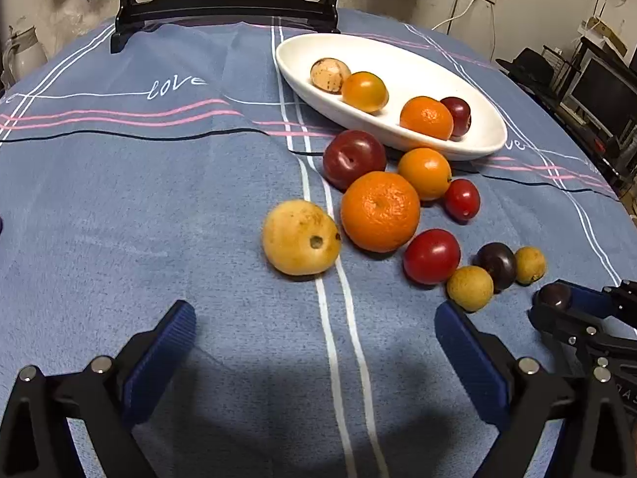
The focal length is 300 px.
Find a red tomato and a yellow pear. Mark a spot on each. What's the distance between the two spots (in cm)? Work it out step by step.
Red tomato: pixel (432, 256), depth ≈ 14.8 cm
Yellow pear: pixel (301, 237), depth ≈ 13.5 cm
Offset in the image plane ≈ 6.9 cm
Depth offset = 14.8 - 13.5 = 1.3 cm
Straight-line distance = sqrt(offset in the image plane^2 + depth offset^2) = sqrt(6.9^2 + 1.3^2) = 7.0 cm
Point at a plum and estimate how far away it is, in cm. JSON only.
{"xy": [553, 296], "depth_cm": 14.8}
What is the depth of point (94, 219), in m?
0.147
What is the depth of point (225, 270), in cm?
14.6
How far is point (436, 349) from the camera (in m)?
0.135
